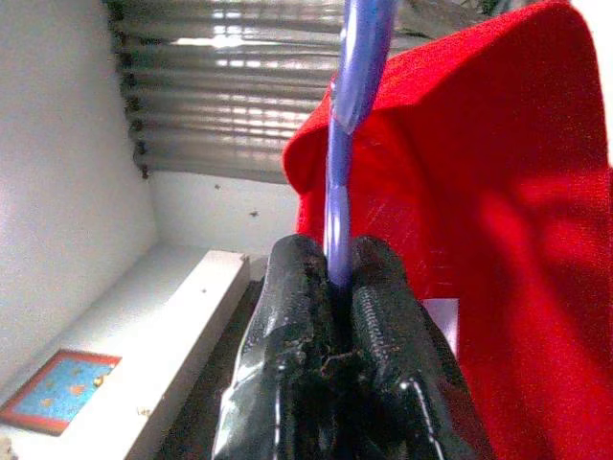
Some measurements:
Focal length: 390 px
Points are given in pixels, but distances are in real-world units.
From the spot at x=388, y=15 to the spot at x=264, y=310 it is 2.1 inches.
From the spot at x=358, y=33 to the spot at x=306, y=284 it is 1.7 inches.
From the spot at x=319, y=342 to the spot at x=304, y=282 it is 0.5 inches.
